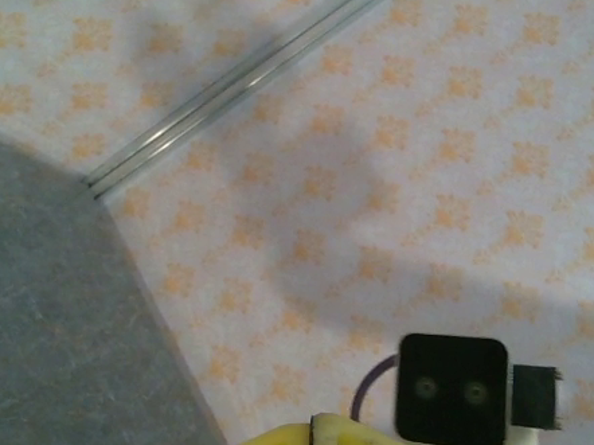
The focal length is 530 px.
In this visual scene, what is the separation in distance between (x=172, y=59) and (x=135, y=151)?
161 millimetres

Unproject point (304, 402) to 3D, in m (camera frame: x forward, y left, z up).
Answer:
(0.682, -0.010, -0.236)

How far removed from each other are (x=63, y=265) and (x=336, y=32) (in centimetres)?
50.2

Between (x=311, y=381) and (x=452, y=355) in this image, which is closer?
(x=452, y=355)

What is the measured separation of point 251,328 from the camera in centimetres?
72.6

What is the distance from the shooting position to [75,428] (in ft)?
1.424

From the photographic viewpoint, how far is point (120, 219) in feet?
2.697

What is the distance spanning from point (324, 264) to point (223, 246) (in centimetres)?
15.2

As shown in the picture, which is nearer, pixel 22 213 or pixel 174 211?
pixel 22 213

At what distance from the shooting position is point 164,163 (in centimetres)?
82.3

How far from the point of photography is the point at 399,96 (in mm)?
752

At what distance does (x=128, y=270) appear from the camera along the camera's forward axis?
0.718 meters

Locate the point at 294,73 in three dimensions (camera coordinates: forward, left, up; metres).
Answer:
(0.801, 0.002, 0.222)

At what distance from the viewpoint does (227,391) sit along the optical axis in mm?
712

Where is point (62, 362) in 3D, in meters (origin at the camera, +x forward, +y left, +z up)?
(0.473, 0.211, -0.126)

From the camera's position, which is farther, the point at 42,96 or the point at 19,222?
the point at 42,96

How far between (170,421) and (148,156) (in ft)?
1.330

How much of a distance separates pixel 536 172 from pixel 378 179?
0.675ft

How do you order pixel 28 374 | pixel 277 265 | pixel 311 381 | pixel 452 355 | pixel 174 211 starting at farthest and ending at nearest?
1. pixel 174 211
2. pixel 277 265
3. pixel 311 381
4. pixel 28 374
5. pixel 452 355

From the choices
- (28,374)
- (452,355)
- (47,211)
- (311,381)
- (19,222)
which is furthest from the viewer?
(311,381)

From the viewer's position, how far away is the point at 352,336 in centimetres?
68.8

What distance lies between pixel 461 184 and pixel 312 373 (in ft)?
1.045

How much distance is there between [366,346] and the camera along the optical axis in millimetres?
680
